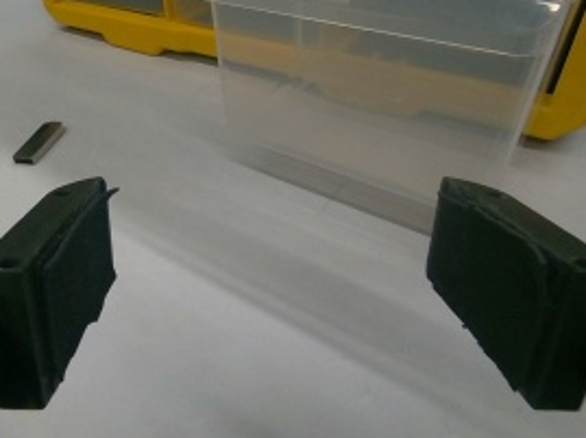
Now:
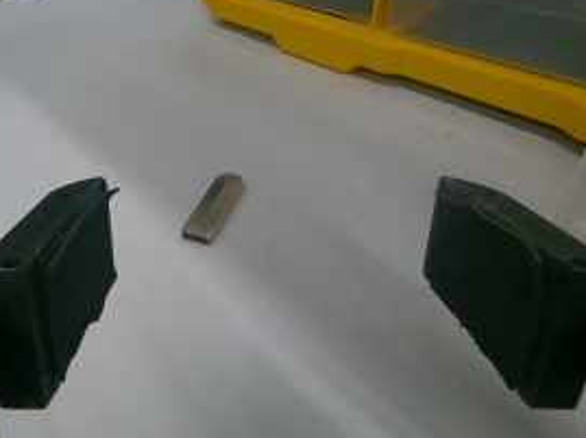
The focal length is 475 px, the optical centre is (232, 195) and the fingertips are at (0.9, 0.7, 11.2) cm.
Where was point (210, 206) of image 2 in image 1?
[35, 140]
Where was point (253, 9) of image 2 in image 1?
[86, 14]
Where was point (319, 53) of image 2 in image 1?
[135, 42]
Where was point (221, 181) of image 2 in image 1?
[45, 127]
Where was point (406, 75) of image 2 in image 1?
[194, 51]
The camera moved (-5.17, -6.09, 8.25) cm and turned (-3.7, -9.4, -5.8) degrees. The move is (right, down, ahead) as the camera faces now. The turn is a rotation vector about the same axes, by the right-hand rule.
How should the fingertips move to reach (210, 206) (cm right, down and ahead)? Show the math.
In image 1: (35, 140)
Lens distortion: small
Without the rotation = (35, 140) rotated by (3.7, 9.4, 5.8) degrees = (127, 97)
Shift in y = 97 - 206 = -109 px
Pixels from centre = 97 - 195 = -98 px
Depth = (focal length * move down - pixels from centre * move ahead) / shift = (475 * (-6.09) - (-98) * 8.25) / (-109) = (-2892.75 - (-808.5)) / (-109) = -2084.25 / (-109) = 19.1 cm
Right of the camera = (x - centre x) * depth / focal length = (210 - 232) * 19.1 / 475 = -0.9 cm
Down from the camera = (y - centre y) * depth / focal length = (206 - 195) * 19.1 / 475 = 0.4 cm
Offset = (right, down, depth) - fingertips = (-0.9, 0.4, 19.1) - (0.9, 0.7, 11.2) = (-1.8, -0.3, 7.9) cm
Between the fingers? no
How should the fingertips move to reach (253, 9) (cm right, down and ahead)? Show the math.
In image 1: (86, 14)
Lens distortion: small
Without the rotation = (86, 14) rotated by (3.7, 9.4, 5.8) degrees = (185, -25)
Shift in x = 185 - 253 = -68 px
Pixels from centre = 185 - 232 = -47 px
Depth = (focal length * move right - pixels from centre * move ahead) / shift = (475 * (-5.17) - (-47) * 8.25) / (-68) = (-2455.75 - (-387.75)) / (-68) = -2068 / (-68) = 30.4 cm
Right of the camera = (x - centre x) * depth / focal length = (253 - 232) * 30.4 / 475 = 1.3 cm
Down from the camera = (y - centre y) * depth / focal length = (9 - 195) * 30.4 / 475 = -11.9 cm
Offset = (right, down, depth) - fingertips = (1.3, -11.9, 30.4) - (0.9, 0.7, 11.2) = (0.4, -12.6, 19.2) cm
Between the fingers? no
